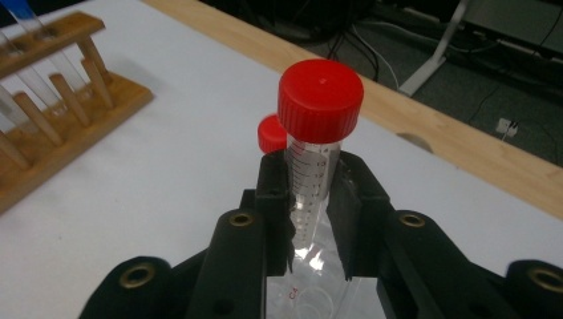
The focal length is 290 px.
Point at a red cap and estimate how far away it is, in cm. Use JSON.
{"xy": [321, 89], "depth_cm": 5.8}
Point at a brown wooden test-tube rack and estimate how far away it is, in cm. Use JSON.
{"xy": [36, 153], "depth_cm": 25.9}
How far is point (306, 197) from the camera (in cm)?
9.2
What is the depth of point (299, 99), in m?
0.057
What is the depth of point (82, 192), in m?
0.254
